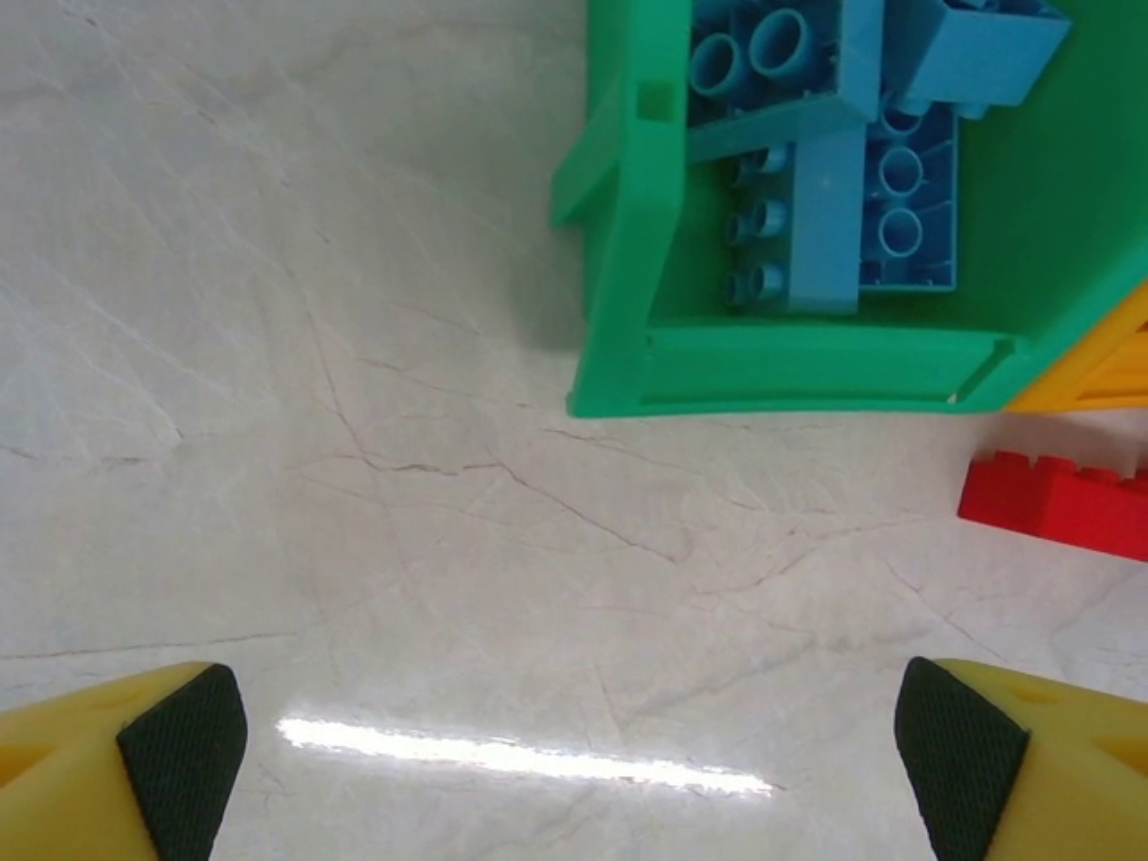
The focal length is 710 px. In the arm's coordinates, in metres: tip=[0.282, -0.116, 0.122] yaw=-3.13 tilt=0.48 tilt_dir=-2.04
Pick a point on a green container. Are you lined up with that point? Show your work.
Green container: at (1053, 169)
Where the gripper would land: (477, 548)
Gap right in the picture ~ 0.121 m
Gap up in the picture ~ 0.091 m
Picture right, in the arm's axes = (cos(yaw), sin(yaw)) = (cos(-3.13), sin(-3.13)) = (-1.000, -0.012)
Picture up, in the arm's axes = (-sin(yaw), cos(yaw)) = (0.012, -1.000)
Move = gap right * picture right + gap up * picture up = 0.121 * (-1.000, -0.012) + 0.091 * (0.012, -1.000) = (-0.120, -0.092) m
Goal = tip + move = (0.282, -0.116) + (-0.120, -0.092) = (0.162, -0.208) m
Length of the move = sqrt((-0.120)**2 + (-0.092)**2) = 0.151 m
Lined up (within 0.02 m)? 0.151 >= 0.02, so no
